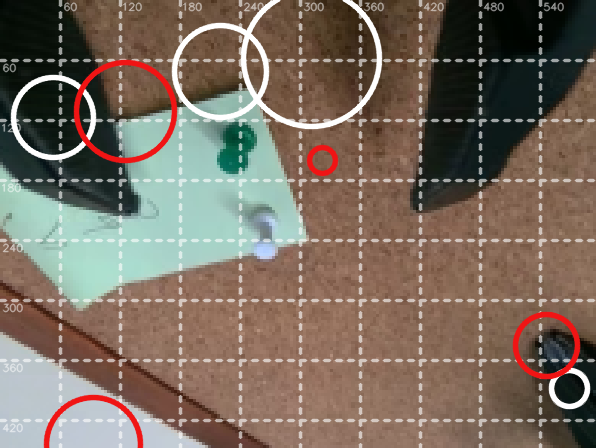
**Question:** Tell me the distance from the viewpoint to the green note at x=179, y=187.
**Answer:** 13.0 centimeters

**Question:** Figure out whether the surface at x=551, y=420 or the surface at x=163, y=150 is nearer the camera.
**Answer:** the surface at x=163, y=150

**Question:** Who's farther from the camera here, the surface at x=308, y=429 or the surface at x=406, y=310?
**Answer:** the surface at x=308, y=429

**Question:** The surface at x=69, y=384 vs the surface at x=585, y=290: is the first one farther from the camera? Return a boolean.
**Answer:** true

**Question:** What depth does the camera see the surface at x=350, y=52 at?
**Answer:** 11.0 centimeters

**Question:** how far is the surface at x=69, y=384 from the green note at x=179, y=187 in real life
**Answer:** 12.6 centimeters

